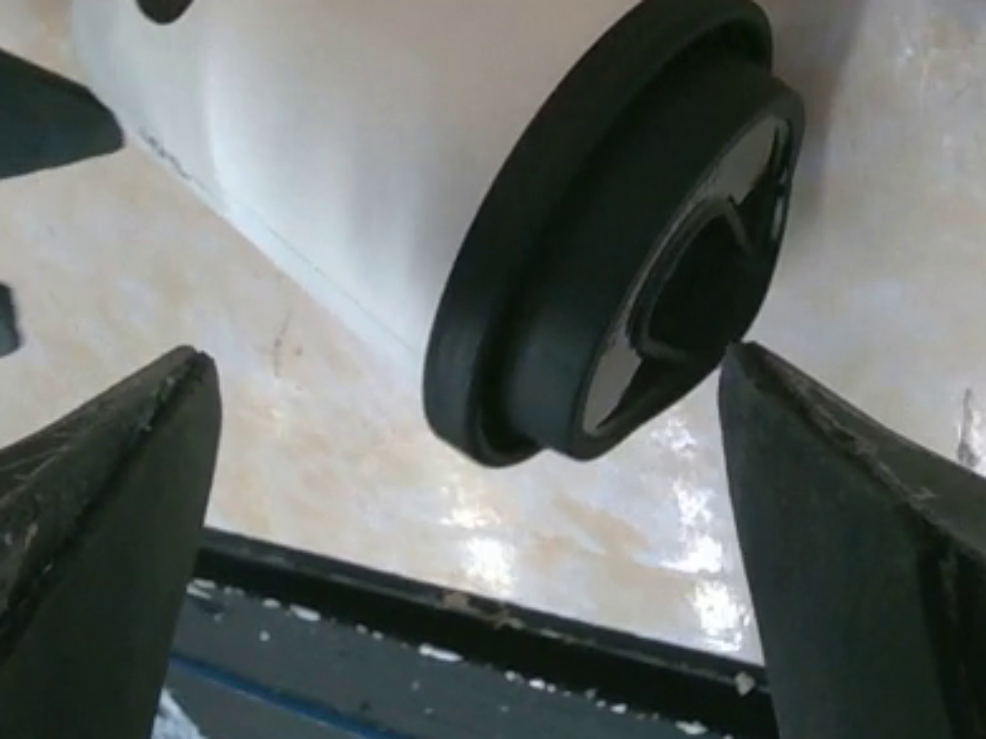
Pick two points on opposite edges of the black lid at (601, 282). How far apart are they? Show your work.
Real size ~ 8.1 cm
Edges: (482, 461), (768, 33)
Size in pixels = sqrt((768 - 482)**2 + (461 - 33)**2) = 515 px
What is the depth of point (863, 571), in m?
0.093
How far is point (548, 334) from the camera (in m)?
0.150
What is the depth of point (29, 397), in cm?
44.5
